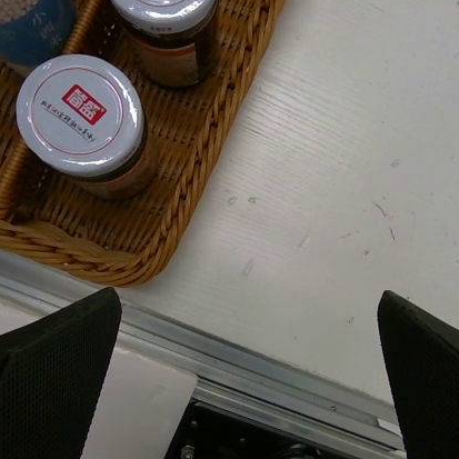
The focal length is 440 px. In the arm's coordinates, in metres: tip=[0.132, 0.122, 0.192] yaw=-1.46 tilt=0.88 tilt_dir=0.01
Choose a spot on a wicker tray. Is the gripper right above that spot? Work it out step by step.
Wicker tray: at (189, 168)
Going straight down, the gripper lands at: (229, 270)
Gap right in the image ≈ -0.027 m
Gap up in the image ≈ 0.066 m
Image right, in the arm's axes = (cos(yaw), sin(yaw)) = (cos(-1.46), sin(-1.46)) = (0.111, -0.994)
Image up, in the arm's axes = (-sin(yaw), cos(yaw)) = (0.994, 0.111)
Move = gap right * image right + gap up * image up = -0.027 * (0.111, -0.994) + 0.066 * (0.994, 0.111) = (0.063, 0.034) m
New position = tip + move = (0.132, 0.122) + (0.063, 0.034) = (0.195, 0.156) m
Distance to move = sqrt(0.063^2 + 0.034^2) = 0.072 m
Lined up (within 0.02 m)? 0.072 >= 0.02, so no
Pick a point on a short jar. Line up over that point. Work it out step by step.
Short jar: at (80, 111)
Going straight down, the gripper lands at: (229, 270)
Gap right in the image ≈ -0.079 m
Gap up in the image ≈ 0.086 m
Image right, in the arm's axes = (cos(yaw), sin(yaw)) = (cos(-1.46), sin(-1.46)) = (0.111, -0.994)
Image up, in the arm's axes = (-sin(yaw), cos(yaw)) = (0.994, 0.111)
Move = gap right * image right + gap up * image up = -0.079 * (0.111, -0.994) + 0.086 * (0.994, 0.111) = (0.077, 0.088) m
New position = tip + move = (0.132, 0.122) + (0.077, 0.088) = (0.209, 0.210) m
Distance to move = sqrt(0.077^2 + 0.088^2) = 0.117 m
Lined up before moving (within 0.02 m)? 0.117 >= 0.02, so no
